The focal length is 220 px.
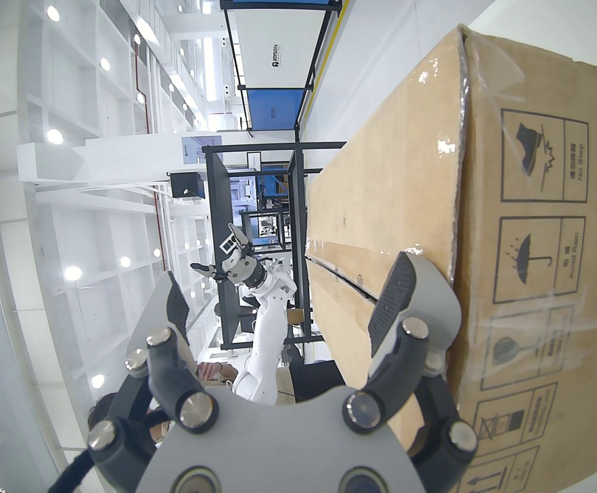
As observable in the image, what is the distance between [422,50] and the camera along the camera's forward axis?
111.4cm

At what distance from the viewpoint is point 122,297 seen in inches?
146.04

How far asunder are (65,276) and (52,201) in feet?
3.144

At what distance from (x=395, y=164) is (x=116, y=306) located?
15.275ft

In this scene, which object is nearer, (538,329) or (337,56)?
(538,329)

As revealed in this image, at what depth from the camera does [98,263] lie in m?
3.293

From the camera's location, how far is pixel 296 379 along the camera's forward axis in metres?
1.038

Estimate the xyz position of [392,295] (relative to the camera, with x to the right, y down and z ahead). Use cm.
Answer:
(3.8, 1.9, 8.7)

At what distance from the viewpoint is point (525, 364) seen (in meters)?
0.083

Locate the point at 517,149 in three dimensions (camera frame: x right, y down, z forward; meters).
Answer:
(0.077, -0.034, 0.072)

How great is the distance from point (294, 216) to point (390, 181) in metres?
1.031

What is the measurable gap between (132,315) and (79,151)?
8.959 feet

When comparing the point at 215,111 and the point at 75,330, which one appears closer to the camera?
the point at 75,330

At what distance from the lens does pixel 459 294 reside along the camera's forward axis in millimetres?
82

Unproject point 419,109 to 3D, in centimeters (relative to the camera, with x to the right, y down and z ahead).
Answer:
(5.3, -5.9, 9.2)

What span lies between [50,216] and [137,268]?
170.6 cm

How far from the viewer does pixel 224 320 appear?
2.872 ft

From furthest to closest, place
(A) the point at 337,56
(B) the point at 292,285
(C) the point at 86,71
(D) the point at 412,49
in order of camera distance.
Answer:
(C) the point at 86,71
(A) the point at 337,56
(D) the point at 412,49
(B) the point at 292,285

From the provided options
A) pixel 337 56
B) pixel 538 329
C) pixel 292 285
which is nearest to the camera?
pixel 538 329

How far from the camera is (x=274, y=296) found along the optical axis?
56.7 centimetres

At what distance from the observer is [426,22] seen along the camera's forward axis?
1.052 meters

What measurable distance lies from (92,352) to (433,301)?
4360 millimetres

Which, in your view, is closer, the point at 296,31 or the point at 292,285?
the point at 292,285
